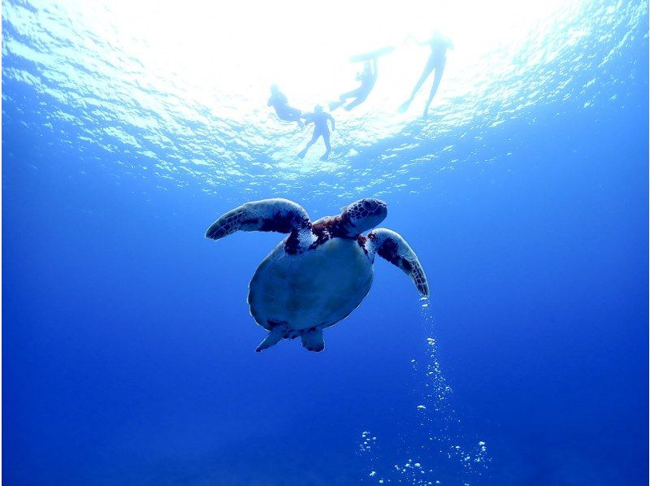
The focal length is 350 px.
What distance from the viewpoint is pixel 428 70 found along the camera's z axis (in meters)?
11.2

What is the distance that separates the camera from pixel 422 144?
17938 millimetres

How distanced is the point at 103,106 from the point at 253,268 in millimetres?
32516

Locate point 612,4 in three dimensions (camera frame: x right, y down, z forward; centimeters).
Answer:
(935, -776, 1145)

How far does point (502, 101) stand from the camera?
1549cm

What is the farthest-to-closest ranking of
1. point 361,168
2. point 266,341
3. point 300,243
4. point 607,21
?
point 361,168 > point 607,21 > point 266,341 > point 300,243

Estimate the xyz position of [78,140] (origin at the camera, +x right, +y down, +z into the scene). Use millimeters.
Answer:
(-12402, -5169, 17688)

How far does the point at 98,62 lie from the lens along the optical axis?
1190 centimetres

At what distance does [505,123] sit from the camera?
57.6 feet

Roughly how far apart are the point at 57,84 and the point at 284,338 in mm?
14262

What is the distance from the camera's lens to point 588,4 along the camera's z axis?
36.7 feet

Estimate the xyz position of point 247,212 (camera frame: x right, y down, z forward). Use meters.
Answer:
(-0.88, -0.34, 3.98)

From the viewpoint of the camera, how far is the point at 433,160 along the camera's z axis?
20031 mm

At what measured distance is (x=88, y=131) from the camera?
16.6 m

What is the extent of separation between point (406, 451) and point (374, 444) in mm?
3562

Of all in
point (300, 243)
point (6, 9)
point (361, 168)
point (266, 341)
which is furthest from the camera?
point (361, 168)

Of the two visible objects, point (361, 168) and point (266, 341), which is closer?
point (266, 341)

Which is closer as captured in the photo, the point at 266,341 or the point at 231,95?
the point at 266,341

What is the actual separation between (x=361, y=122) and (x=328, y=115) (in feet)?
7.10

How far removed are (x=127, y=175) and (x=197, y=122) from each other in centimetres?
938

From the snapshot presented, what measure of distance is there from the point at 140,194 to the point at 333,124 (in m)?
17.4

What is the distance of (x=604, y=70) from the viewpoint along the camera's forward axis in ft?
49.2
